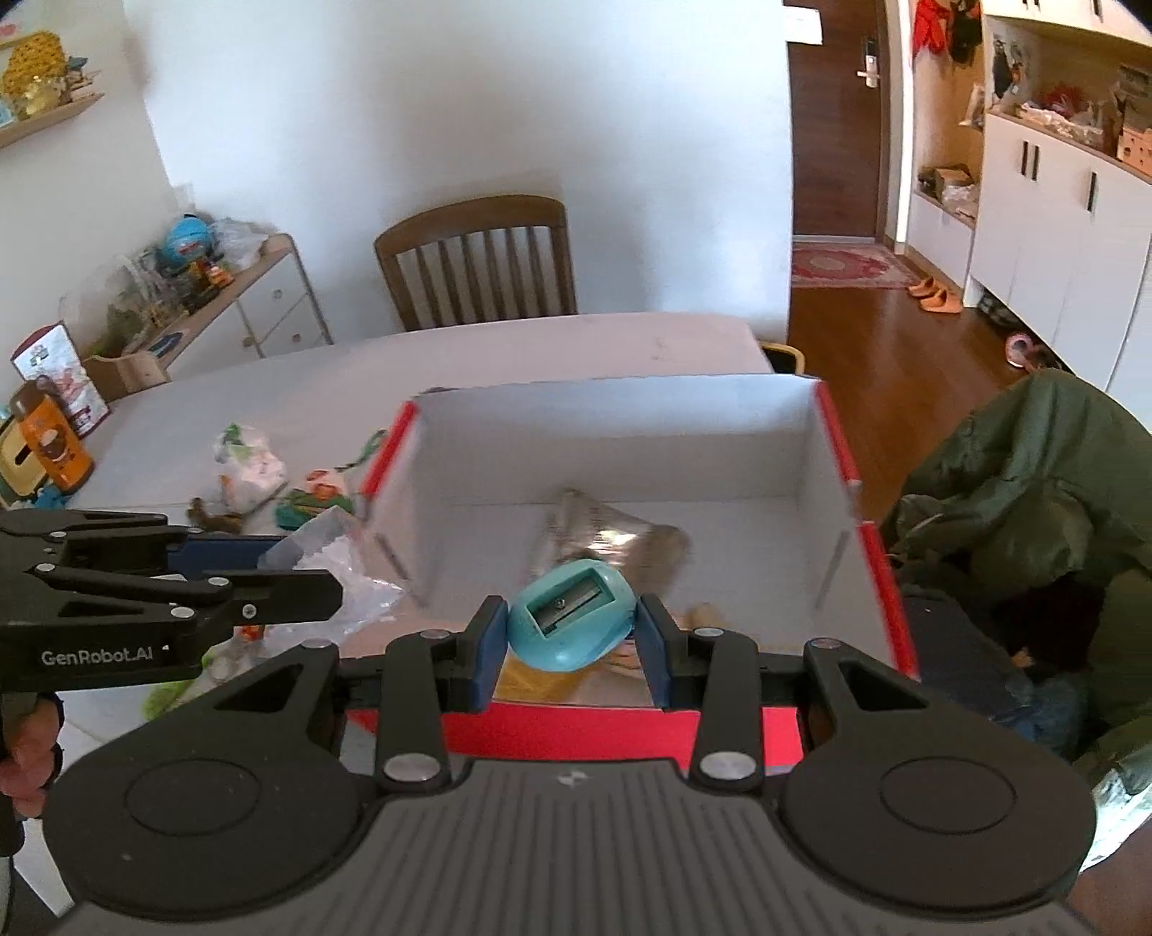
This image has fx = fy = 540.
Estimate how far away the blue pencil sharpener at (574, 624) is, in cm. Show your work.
Real size ≈ 2.7 cm
Edge pixels: (542, 575), (598, 659)
Size in the image = √((598 - 542)² + (659 - 575)²) = 101 px
Distance from the camera = focal length · real size / size in the image = 540 · 2.7 / 101 = 14.4 cm
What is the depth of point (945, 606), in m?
0.504
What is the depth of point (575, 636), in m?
0.133
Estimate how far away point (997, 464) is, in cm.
51.5
